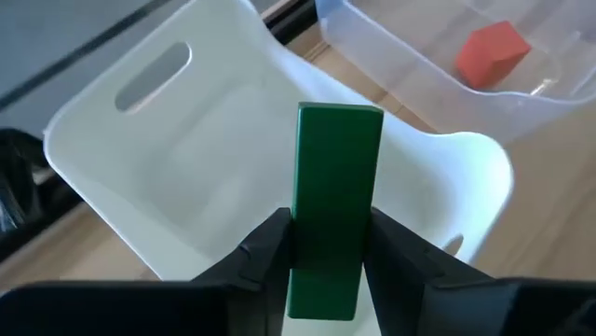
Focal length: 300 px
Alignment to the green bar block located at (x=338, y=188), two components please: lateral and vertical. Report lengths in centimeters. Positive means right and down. [0, -2]
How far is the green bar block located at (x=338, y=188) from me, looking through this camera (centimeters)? 9
